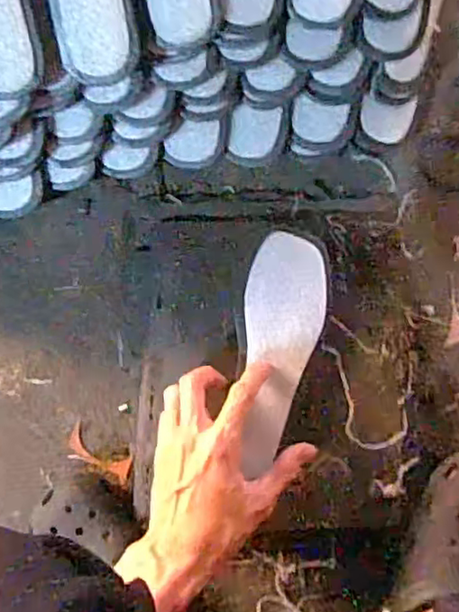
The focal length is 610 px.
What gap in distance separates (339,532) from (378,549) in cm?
3.5

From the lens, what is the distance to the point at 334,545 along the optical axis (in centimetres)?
58.2

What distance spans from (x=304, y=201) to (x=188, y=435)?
0.274 meters

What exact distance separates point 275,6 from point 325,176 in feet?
0.620

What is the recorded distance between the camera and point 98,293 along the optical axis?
0.622 meters

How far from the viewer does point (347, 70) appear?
552 millimetres

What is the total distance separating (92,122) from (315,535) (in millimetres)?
426

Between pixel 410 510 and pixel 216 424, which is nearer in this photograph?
pixel 216 424

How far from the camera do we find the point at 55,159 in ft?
1.832

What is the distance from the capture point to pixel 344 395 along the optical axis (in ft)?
1.947

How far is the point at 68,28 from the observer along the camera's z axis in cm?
45.2

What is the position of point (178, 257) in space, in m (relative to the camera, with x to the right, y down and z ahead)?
(-0.054, -0.051, 0.632)

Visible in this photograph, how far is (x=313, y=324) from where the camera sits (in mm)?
573

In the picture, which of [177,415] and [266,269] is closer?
[177,415]

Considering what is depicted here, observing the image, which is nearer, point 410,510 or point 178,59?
point 178,59

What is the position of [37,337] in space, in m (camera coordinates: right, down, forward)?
(-0.194, 0.031, 0.612)

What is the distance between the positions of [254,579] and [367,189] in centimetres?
38.4

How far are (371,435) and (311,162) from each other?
0.892ft

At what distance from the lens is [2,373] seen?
1.979ft

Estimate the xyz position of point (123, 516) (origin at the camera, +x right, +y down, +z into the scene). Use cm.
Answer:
(-9.6, 18.6, 56.3)

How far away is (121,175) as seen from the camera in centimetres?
59.3
